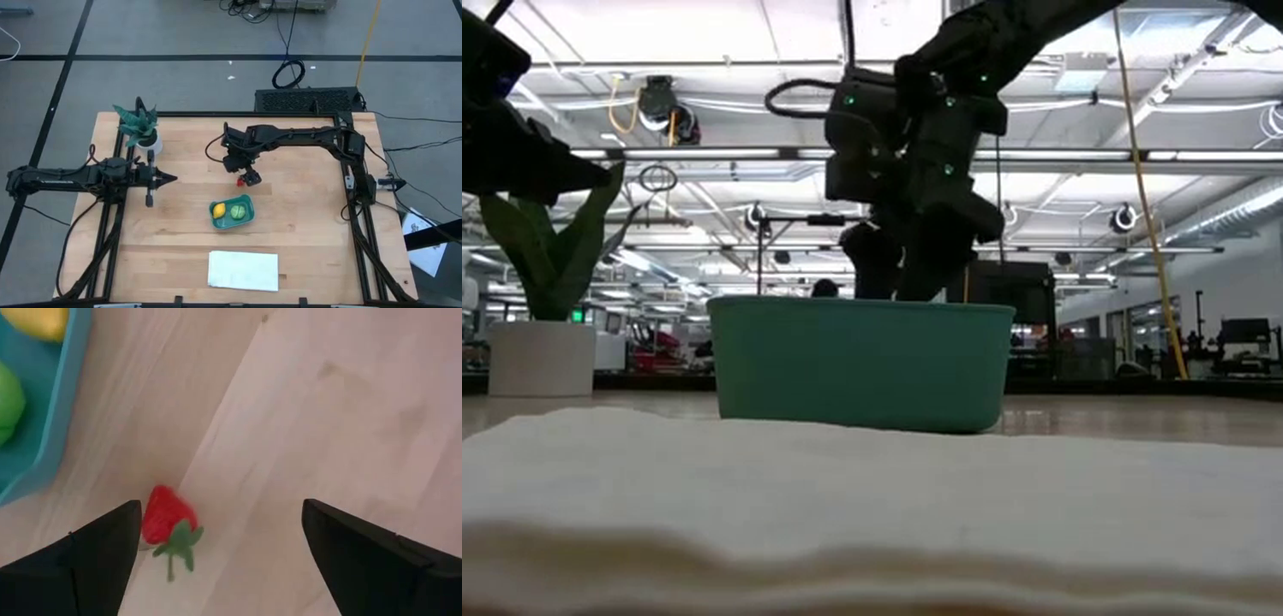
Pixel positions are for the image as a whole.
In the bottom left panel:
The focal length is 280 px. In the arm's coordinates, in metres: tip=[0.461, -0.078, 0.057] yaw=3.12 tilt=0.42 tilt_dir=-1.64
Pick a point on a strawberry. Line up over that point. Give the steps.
Strawberry: pixel (163, 516)
Where the gripper would land: (209, 499)
Gap right in the picture ≈ -0.026 m
Gap up in the picture ≈ -0.008 m
Picture right, in the arm's axes = (cos(yaw), sin(yaw)) = (cos(3.12), sin(3.12)) = (-1.000, 0.022)
Picture up, in the arm's axes = (-sin(yaw), cos(yaw)) = (-0.022, -1.000)
Move = gap right * picture right + gap up * picture up = -0.026 * (-1.000, 0.022) + (-0.008) * (-0.022, -1.000) = (0.026, 0.007) m
Goal = tip + move = (0.461, -0.078) + (0.026, 0.007) = (0.487, -0.071) m
Distance to move = sqrt(0.026^2 + 0.007^2) = 0.027 m
Lined up before moving (within 0.02 m)? 0.027 >= 0.02, so no
